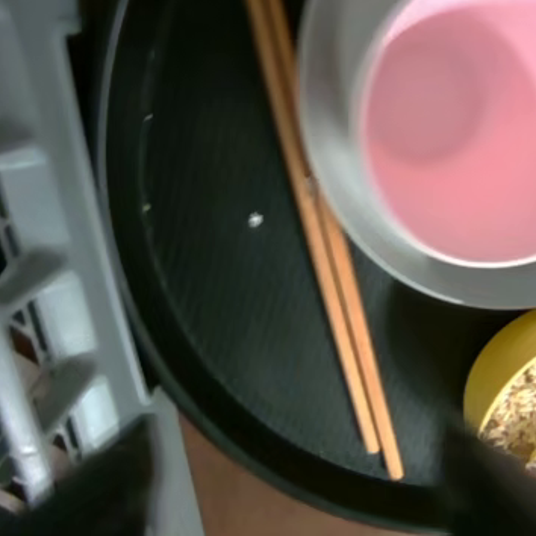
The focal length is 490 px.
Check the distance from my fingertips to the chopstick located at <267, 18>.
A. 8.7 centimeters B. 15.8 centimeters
B. 15.8 centimeters

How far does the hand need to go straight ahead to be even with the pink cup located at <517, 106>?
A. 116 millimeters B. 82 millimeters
A. 116 millimeters

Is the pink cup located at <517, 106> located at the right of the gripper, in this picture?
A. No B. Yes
B. Yes

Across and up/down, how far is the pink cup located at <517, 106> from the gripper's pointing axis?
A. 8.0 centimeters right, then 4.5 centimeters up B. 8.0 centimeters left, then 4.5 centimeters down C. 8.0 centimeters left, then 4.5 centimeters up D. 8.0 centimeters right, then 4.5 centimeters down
A. 8.0 centimeters right, then 4.5 centimeters up

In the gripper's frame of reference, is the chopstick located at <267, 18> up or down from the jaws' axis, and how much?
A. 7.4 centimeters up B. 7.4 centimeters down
A. 7.4 centimeters up

